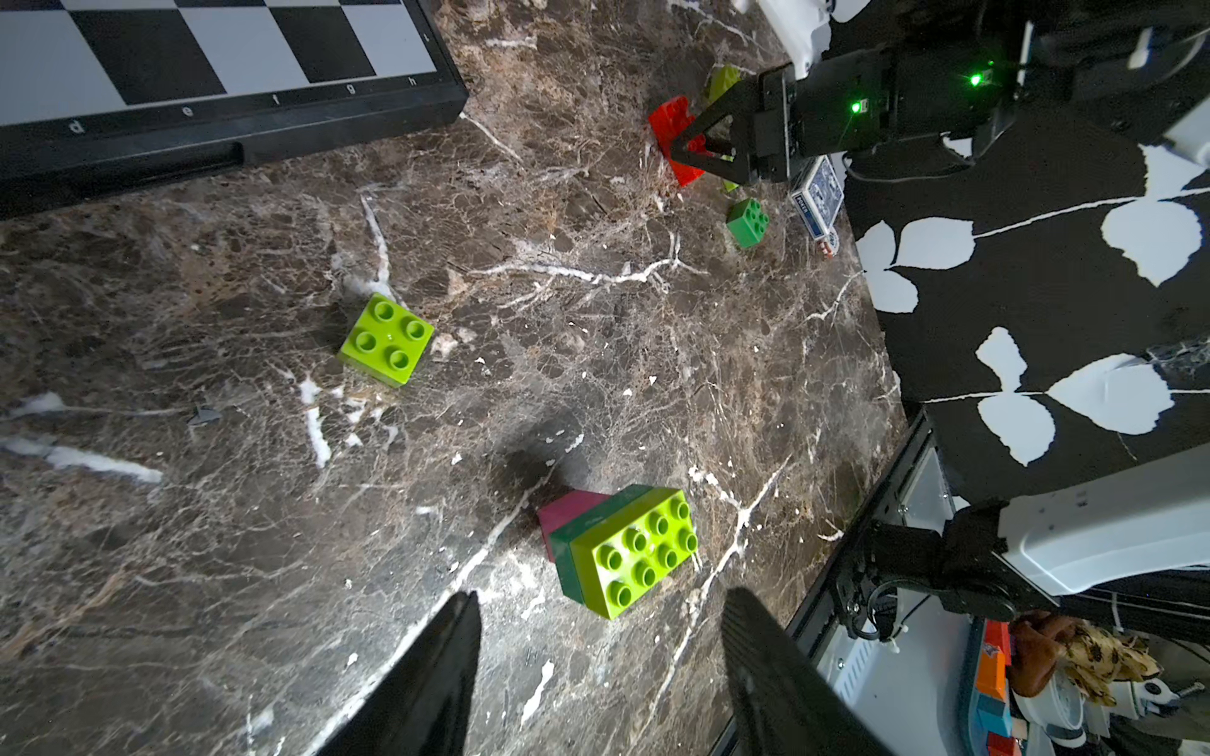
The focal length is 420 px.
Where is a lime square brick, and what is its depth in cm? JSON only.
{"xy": [384, 344], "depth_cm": 20.2}
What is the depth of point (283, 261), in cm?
19.9
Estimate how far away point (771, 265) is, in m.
0.461
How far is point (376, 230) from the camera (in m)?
0.225
